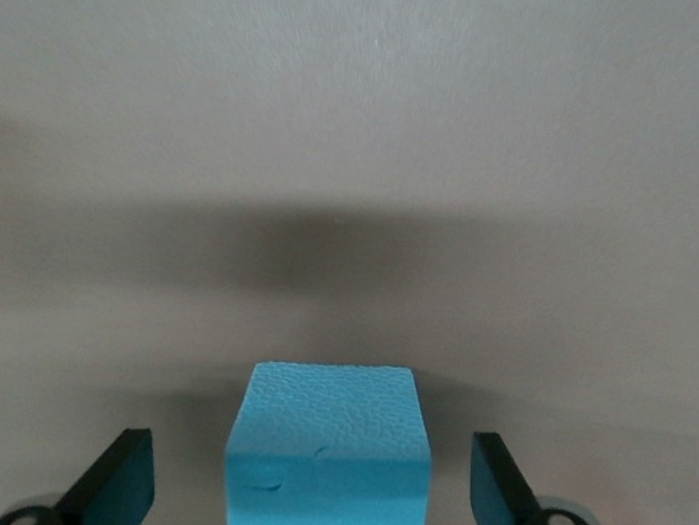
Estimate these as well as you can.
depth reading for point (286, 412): 0.173 m.
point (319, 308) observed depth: 0.199 m.
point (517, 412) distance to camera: 0.212 m.
